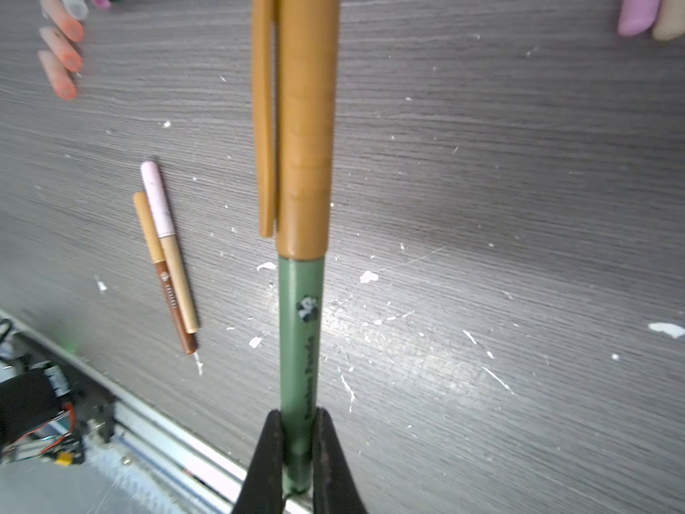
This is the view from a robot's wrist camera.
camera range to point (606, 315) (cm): 15.8
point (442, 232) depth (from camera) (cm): 17.2
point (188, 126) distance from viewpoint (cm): 21.0
